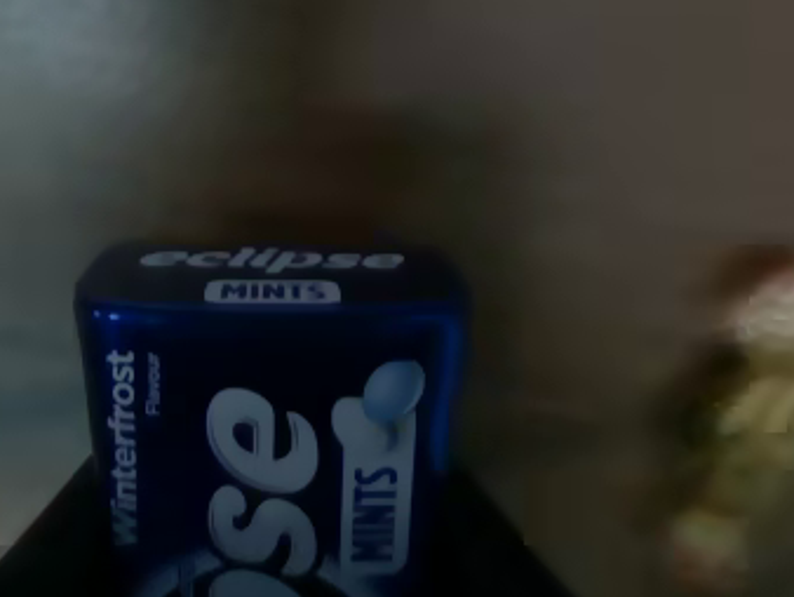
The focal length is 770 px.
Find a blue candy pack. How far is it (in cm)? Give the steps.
Pixel: (276, 356)
Opposite edges: (95, 441), (447, 441)
Apparent size = 447 - 95 = 352 px
True size ~ 3.2 cm
Distance from the camera = focal length * true size / apparent size = 770 * 3.2 / 352 = 7.0 cm
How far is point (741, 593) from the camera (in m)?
0.135
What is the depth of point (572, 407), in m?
0.124
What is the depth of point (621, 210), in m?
0.116
